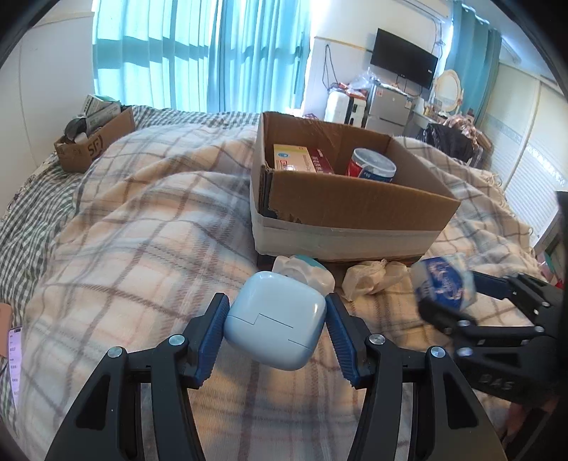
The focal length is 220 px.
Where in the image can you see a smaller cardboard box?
(92, 142)

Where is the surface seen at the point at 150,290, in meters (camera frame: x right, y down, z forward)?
(-0.083, 0.032, 0.126)

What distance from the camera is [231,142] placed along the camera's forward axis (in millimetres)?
313

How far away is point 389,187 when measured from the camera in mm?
151

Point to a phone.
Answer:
(14,351)

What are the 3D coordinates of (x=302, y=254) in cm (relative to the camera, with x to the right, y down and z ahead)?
(2.3, 1.0, 19.2)

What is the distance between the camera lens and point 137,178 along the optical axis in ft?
0.727

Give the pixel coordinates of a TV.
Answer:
(403, 67)

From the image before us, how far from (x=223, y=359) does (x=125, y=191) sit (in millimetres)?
224

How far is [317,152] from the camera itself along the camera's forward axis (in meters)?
0.289

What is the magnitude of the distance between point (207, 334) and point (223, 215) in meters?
0.156

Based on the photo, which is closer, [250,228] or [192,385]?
[192,385]

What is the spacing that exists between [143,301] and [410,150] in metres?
0.558

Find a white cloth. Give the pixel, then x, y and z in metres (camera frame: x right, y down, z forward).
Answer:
(373, 277), at (0.097, 0.034, 0.201)

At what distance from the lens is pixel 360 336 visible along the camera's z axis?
79 mm

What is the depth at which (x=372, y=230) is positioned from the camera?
0.182 metres

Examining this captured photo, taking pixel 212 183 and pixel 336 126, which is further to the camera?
pixel 336 126

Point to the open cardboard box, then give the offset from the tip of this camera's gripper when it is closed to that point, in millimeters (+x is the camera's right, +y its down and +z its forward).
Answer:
(341, 209), offset (51, -60, 31)

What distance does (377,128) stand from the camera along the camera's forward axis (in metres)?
1.583

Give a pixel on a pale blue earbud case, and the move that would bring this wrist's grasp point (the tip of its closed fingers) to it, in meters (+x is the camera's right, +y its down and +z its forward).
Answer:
(275, 328), offset (0.000, 0.004, -0.035)

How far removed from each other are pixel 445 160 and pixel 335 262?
40.8 cm

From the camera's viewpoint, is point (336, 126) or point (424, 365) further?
point (336, 126)

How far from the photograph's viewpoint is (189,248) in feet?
0.551
